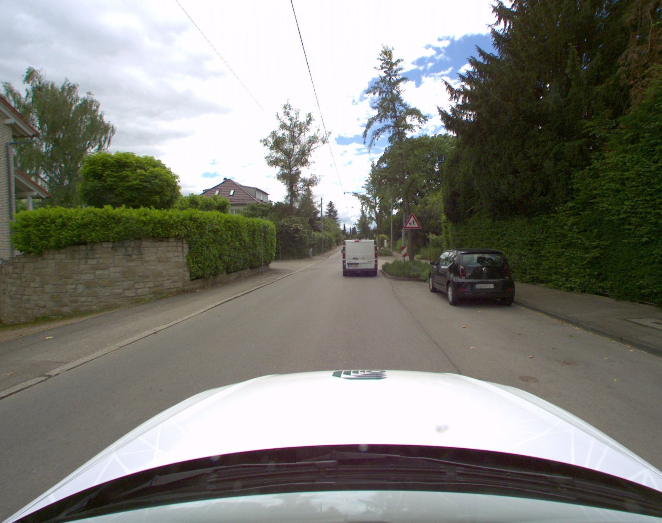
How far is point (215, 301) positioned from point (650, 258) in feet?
35.2

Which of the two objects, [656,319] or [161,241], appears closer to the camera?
[656,319]

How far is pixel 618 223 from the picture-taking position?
22.6 ft

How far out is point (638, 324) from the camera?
17.5ft

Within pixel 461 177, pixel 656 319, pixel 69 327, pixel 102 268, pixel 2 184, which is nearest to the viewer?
pixel 656 319

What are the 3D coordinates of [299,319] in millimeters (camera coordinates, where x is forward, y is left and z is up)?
(7088, 648, -1212)

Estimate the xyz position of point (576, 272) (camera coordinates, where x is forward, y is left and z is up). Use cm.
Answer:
(849, -676, -31)

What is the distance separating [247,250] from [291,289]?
19.9 feet

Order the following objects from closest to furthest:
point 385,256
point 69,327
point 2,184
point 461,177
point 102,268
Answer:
point 69,327, point 102,268, point 461,177, point 2,184, point 385,256

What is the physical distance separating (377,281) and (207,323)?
8624mm

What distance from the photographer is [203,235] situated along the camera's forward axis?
12593 millimetres

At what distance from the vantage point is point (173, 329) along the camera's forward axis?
700cm

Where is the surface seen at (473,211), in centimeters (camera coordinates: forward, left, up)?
(1597, -728, 250)

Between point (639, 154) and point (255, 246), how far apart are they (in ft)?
53.6

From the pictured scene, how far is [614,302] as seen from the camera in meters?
6.98

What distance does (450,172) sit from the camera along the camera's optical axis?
1739 cm

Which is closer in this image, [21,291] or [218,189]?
[21,291]

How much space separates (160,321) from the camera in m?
7.63

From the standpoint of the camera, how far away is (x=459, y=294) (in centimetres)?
807

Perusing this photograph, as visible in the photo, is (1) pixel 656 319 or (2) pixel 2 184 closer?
(1) pixel 656 319

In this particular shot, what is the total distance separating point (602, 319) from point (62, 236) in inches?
529

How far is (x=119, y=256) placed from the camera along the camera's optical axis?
10.2 m

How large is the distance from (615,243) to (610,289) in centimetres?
118
